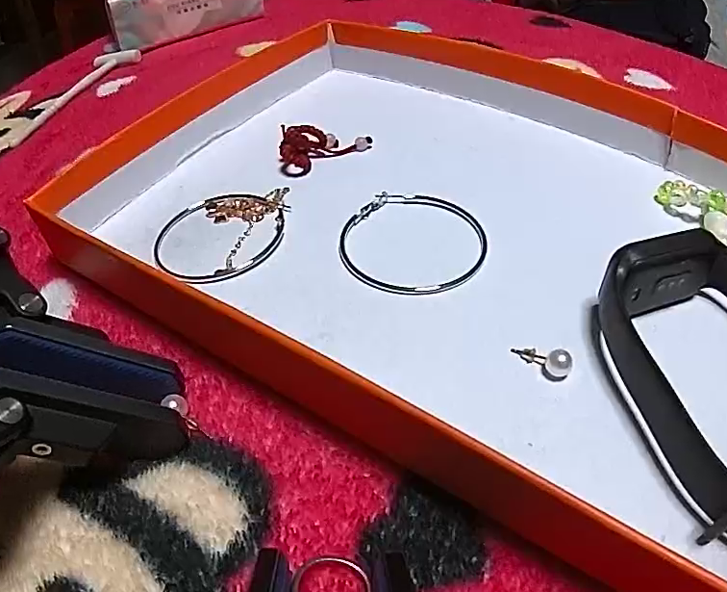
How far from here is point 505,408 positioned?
0.501 ft

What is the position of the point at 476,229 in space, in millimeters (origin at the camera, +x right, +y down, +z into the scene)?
(40, -24, 206)

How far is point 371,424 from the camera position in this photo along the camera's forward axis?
13.6cm

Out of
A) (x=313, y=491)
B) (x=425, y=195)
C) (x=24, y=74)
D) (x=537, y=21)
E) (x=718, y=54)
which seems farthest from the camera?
(x=24, y=74)

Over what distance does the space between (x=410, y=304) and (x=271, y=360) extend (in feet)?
0.176

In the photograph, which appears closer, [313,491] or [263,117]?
[313,491]

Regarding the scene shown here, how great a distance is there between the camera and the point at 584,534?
106 millimetres

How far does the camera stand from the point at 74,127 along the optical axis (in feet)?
1.078

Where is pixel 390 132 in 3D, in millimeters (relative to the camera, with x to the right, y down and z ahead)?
(13, -74, 261)

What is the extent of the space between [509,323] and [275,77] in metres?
0.186

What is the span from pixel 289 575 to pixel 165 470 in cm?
4.6

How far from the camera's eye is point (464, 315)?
0.178 meters

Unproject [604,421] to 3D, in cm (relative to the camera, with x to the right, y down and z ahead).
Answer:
(6.5, 3.1, 14.7)

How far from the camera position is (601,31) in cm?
38.9

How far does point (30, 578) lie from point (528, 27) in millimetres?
432

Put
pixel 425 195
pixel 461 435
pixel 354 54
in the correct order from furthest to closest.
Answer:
pixel 354 54, pixel 425 195, pixel 461 435

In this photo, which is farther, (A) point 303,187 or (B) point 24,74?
(B) point 24,74

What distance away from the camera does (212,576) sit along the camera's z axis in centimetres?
12.3

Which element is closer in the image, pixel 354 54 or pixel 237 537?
pixel 237 537

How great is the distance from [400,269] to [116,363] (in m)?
0.094

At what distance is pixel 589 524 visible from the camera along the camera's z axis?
0.102 metres

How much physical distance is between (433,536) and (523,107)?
0.680 feet

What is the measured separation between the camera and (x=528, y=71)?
254mm
